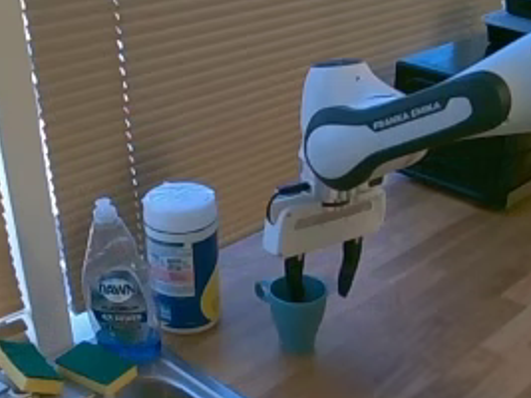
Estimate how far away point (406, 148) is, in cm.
86.9
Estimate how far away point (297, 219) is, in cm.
107.4
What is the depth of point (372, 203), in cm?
114.5
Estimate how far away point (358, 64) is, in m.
1.004
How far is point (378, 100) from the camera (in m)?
0.966
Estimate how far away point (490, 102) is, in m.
0.804
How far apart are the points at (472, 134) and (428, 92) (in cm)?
6.3
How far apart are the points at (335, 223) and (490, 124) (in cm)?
33.4
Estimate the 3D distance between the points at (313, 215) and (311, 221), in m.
0.009
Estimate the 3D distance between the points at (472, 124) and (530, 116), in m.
0.057
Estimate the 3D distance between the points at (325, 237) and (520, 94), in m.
0.374
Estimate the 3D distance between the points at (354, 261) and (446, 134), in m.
0.365
